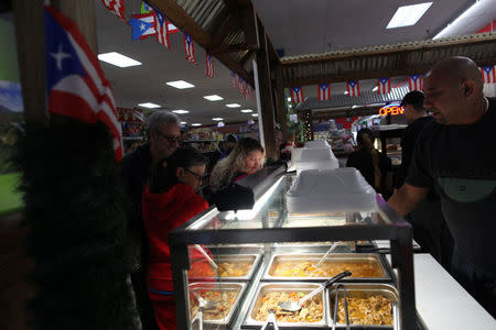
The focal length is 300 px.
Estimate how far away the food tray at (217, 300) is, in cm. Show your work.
Opposite edges: (188, 287), (246, 287)
Real span ≈ 25.5 cm
Span in the image = 246 − 188 = 58 px
Depth = focal length × real span ÷ span in the image = 300 × 25.5 ÷ 58 = 131.9 cm
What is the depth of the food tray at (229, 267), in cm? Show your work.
Opposite edges: (190, 267), (255, 267)
Real span ≈ 31.7 cm
Span in the image = 255 − 190 = 65 px
Depth = focal length × real span ÷ span in the image = 300 × 31.7 ÷ 65 = 146.3 cm
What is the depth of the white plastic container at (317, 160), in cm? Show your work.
Opposite edges: (296, 165), (338, 160)
Real span ≈ 28.7 cm
Span in the image = √((338 − 296)² + (165 − 160)²) = 42 px
Depth = focal length × real span ÷ span in the image = 300 × 28.7 ÷ 42 = 205.0 cm
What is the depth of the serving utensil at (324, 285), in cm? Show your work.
Opposite edges: (280, 309), (351, 273)
Real span ≈ 40.6 cm
Span in the image = √((351 − 280)² + (309 − 273)²) = 80 px
Depth = focal length × real span ÷ span in the image = 300 × 40.6 ÷ 80 = 152.2 cm
